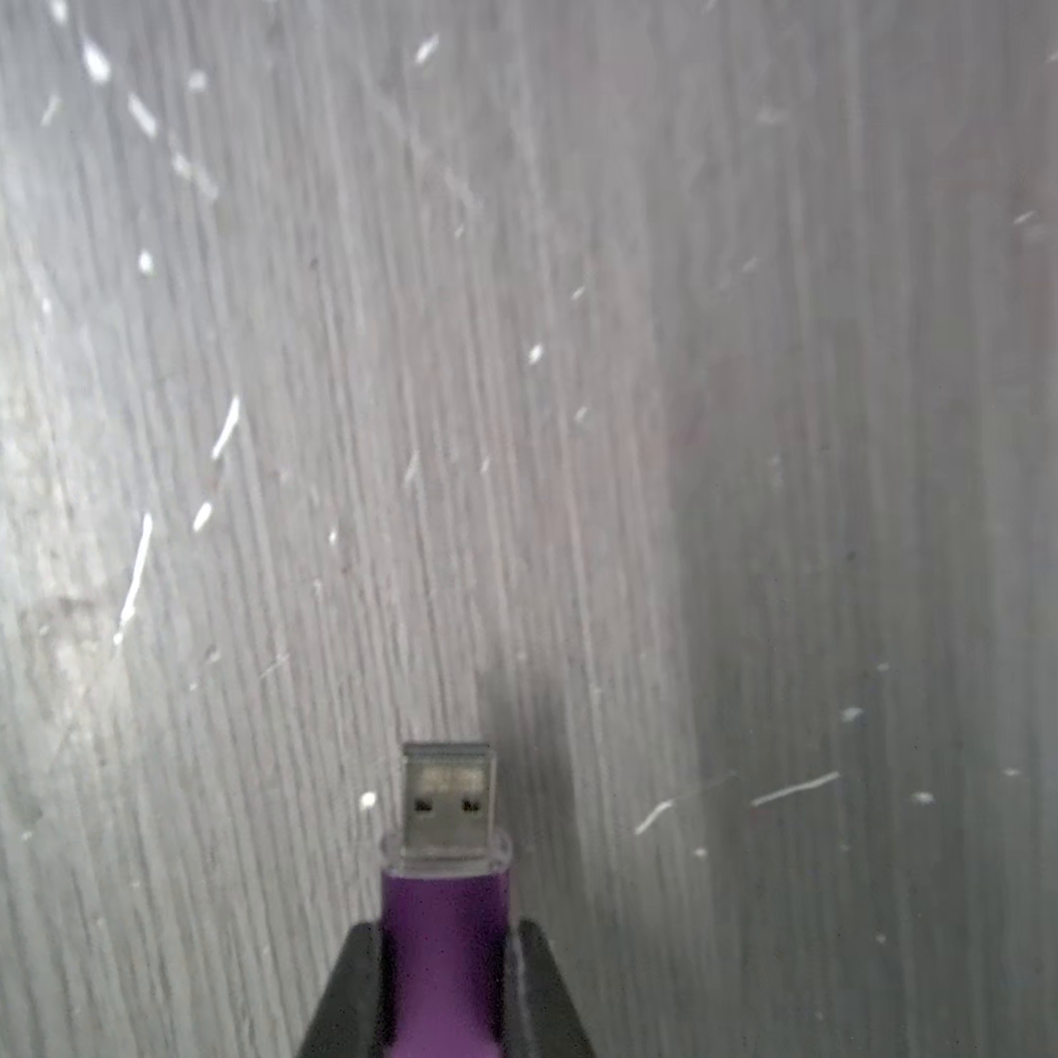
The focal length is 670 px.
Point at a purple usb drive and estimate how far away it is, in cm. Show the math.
Location: (449, 854)
Edge pixels: (382, 911), (508, 915)
Size in pixels = √((508 − 382)² + (915 − 911)²) = 126 px
Physical size ≈ 1.7 cm
Depth = focal length × physical size / size in pixels = 670 × 1.7 / 126 = 9.0 cm
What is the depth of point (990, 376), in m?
0.11
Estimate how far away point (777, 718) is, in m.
0.12
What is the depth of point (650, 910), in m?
0.12
